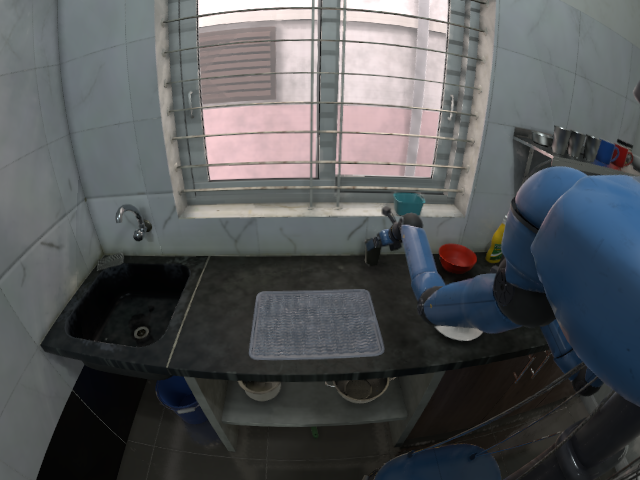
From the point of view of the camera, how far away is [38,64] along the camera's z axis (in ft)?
2.172

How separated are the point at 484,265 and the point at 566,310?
119.7 cm

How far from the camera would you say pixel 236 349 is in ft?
2.835

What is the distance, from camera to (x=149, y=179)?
107.8cm

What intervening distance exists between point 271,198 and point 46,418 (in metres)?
1.301

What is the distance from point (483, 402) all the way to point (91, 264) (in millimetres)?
1861

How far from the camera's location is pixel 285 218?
120.0cm

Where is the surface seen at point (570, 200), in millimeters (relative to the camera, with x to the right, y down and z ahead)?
(196, -31, 187)

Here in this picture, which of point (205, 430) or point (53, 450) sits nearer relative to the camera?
point (53, 450)

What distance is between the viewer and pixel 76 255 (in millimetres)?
1033

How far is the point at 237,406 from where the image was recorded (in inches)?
45.98

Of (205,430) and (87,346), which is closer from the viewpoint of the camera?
(87,346)

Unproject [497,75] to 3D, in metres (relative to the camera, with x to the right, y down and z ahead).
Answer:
(0.661, -0.613, 0.914)

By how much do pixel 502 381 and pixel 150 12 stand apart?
1916mm

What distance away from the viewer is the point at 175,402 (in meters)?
1.407

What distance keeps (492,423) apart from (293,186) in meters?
1.635

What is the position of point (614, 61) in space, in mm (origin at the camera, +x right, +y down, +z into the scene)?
(1387, -841, 810)

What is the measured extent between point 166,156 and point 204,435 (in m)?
1.349

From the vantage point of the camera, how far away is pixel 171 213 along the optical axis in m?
1.161

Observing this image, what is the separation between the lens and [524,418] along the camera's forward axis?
4.333 ft

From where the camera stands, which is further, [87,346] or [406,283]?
[406,283]
